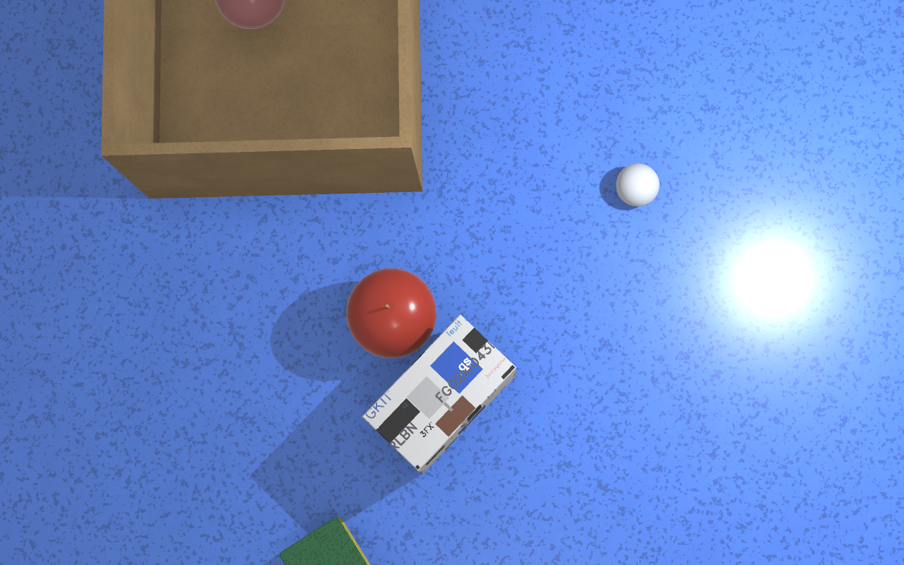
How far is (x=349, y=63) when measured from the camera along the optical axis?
142.0 cm

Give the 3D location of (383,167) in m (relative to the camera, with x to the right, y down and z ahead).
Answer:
(-0.060, -0.101, 1.303)

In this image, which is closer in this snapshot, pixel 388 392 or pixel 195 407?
pixel 388 392

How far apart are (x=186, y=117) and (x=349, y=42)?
172mm

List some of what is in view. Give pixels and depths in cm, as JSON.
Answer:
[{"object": "ball", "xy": [638, 184], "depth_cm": 135.4}]

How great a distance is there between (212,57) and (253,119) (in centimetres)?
7.4

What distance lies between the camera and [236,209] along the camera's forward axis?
4.609 ft

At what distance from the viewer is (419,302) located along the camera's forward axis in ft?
4.32

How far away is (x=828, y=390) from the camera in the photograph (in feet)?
4.46

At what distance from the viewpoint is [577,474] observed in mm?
1355

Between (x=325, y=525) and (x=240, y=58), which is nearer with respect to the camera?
(x=325, y=525)

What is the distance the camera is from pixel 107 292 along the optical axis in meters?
1.40

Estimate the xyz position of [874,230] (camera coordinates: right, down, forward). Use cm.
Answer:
(39.3, -4.8, 137.9)

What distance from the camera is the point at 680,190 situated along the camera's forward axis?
4.567 feet

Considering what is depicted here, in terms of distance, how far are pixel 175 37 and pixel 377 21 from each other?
0.20 metres

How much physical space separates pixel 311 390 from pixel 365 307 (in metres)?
0.11

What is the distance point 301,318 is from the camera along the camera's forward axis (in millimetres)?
1386
